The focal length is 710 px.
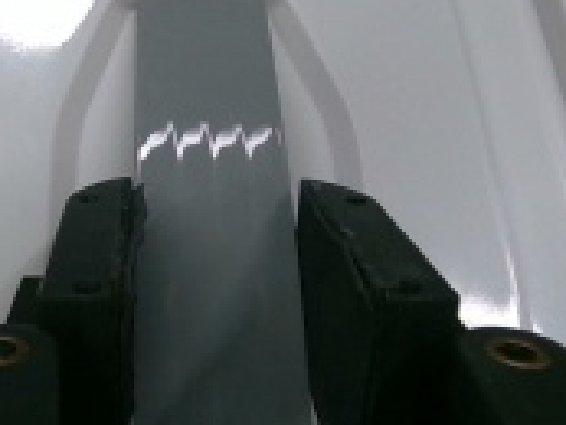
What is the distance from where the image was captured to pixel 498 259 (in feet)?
0.39

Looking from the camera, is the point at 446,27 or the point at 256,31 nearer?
the point at 256,31

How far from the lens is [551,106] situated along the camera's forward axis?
13.8 centimetres

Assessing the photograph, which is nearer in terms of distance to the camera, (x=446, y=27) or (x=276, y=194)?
(x=276, y=194)

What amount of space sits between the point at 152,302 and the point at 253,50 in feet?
0.16

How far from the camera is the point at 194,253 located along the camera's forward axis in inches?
3.72

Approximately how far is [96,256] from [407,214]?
2.36 inches

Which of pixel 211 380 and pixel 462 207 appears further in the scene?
pixel 462 207

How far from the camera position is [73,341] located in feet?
0.23

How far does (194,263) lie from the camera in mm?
94

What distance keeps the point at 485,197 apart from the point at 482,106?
20mm

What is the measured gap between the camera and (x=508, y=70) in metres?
0.14

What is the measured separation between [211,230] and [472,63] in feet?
0.23

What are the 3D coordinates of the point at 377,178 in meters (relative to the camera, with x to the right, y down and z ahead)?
(0.015, -0.006, 0.124)

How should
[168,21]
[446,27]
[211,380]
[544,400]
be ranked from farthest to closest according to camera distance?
[446,27], [168,21], [211,380], [544,400]

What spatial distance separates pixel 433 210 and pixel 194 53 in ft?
0.15

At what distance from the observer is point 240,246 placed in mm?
96

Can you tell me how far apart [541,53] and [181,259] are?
0.287 ft

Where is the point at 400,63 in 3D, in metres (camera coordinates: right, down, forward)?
(0.021, -0.028, 0.139)

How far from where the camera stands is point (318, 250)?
0.300ft

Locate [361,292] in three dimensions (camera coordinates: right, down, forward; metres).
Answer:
(0.008, 0.008, 0.078)

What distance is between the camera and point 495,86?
13.9 cm

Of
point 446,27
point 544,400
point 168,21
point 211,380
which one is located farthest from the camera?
point 446,27
